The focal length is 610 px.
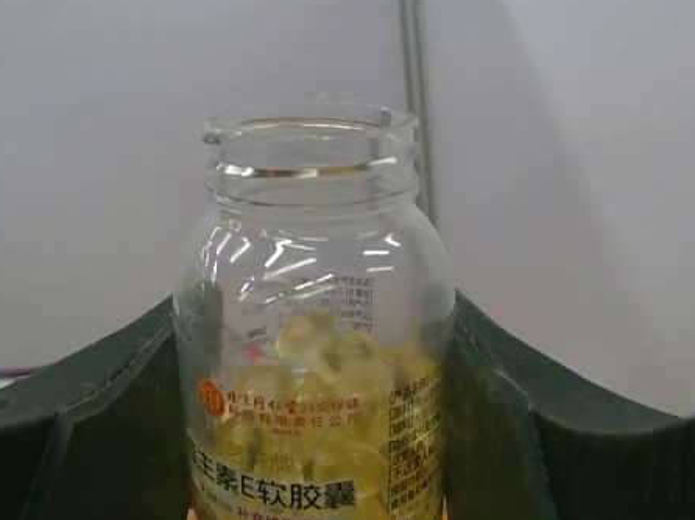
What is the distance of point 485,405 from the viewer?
0.08 metres

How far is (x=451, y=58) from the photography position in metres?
0.93

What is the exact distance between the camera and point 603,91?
69.6 centimetres

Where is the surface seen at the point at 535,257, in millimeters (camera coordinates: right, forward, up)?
(275, 889, 4)

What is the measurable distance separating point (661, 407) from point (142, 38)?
0.80m

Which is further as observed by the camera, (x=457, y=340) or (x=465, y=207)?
(x=465, y=207)

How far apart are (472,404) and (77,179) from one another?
815 mm

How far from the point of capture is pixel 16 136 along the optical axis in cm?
74.6

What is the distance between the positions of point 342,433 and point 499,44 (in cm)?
83.2

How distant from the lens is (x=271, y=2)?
82.3 centimetres

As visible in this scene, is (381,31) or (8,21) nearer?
(8,21)

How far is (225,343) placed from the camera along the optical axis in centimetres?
9.5

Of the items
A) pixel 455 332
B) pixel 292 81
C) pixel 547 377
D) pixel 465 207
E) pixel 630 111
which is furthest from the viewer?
pixel 465 207

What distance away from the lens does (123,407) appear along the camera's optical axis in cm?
8.5

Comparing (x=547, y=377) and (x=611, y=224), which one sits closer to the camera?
(x=547, y=377)

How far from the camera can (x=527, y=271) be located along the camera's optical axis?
0.91 meters

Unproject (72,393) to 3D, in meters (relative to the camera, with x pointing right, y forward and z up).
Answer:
(-0.036, 0.080, -0.017)

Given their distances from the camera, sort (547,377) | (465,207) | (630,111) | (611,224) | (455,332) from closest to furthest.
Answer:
(547,377)
(455,332)
(630,111)
(611,224)
(465,207)

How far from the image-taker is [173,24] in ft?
2.54

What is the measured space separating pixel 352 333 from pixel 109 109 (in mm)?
788

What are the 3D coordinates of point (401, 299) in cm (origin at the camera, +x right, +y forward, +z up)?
(0.8, 9.5, -0.6)

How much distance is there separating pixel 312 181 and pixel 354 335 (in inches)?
0.94
